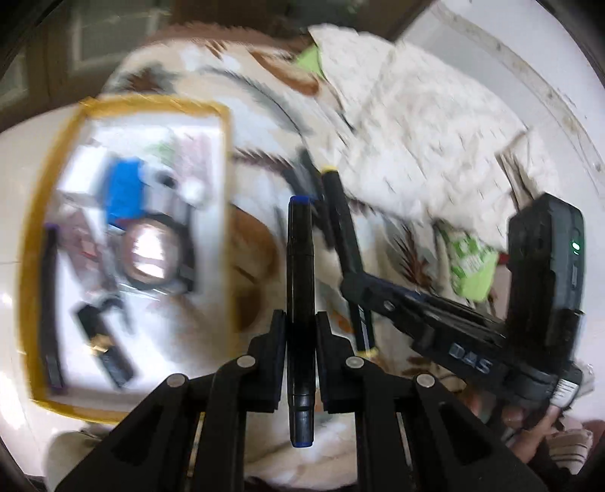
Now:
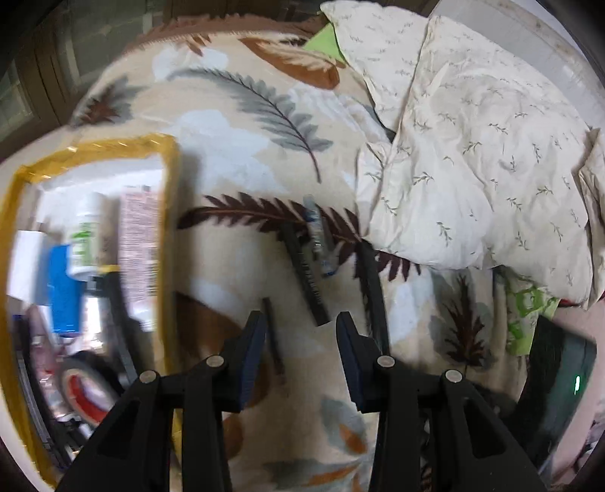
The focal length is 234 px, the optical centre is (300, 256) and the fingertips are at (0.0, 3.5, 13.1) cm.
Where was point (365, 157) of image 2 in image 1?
[335, 141]
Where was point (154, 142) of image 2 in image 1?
[214, 107]
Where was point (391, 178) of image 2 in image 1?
[352, 151]
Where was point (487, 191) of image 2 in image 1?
[420, 164]
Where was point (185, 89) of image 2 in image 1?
[213, 81]
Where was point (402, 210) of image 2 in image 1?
[360, 171]
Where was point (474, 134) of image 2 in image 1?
[411, 128]
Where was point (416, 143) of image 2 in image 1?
[369, 132]
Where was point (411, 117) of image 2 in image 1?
[368, 117]
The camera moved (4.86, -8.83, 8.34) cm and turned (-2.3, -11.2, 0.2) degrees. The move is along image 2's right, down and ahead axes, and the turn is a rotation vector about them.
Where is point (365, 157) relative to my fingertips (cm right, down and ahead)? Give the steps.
Same point in image 1: (335, 141)
Lens distortion: too large to triangulate
Estimated depth ≈ 20.6 cm
Right of the camera ≈ 6.3 cm
Down from the camera ≈ -9.6 cm
From the fingertips = (right, down, depth) - fingertips = (6.3, -9.6, 20.6) - (0.0, 3.5, 13.1) = (6.3, -13.1, 7.5) cm
Between the fingers? no
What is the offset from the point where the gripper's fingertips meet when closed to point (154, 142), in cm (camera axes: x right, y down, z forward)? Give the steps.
Same point in image 1: (214, 107)
Lens distortion: too large to triangulate
Estimated depth ≈ 12.3 cm
Right of the camera ≈ -10.0 cm
Down from the camera ≈ -7.9 cm
From the fingertips = (right, down, depth) - fingertips = (-10.0, -7.9, 12.3) - (0.0, 3.5, 13.1) = (-10.0, -11.4, -0.8) cm
Between the fingers? no
